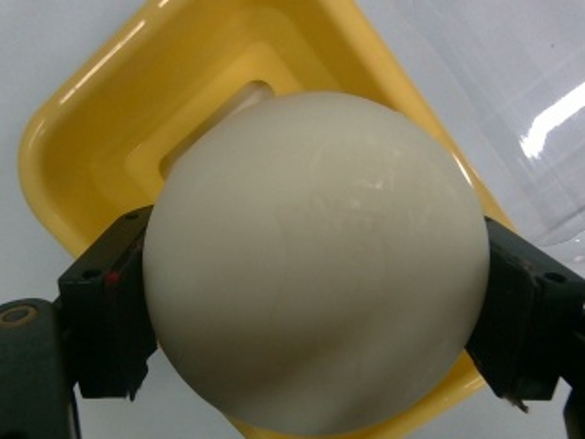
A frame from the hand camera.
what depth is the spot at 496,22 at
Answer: 124 millimetres.
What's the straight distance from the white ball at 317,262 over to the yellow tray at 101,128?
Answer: 78 millimetres.
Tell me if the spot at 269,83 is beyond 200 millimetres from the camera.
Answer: No.
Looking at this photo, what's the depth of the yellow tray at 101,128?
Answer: 109 millimetres.
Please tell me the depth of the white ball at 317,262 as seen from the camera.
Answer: 68 millimetres.
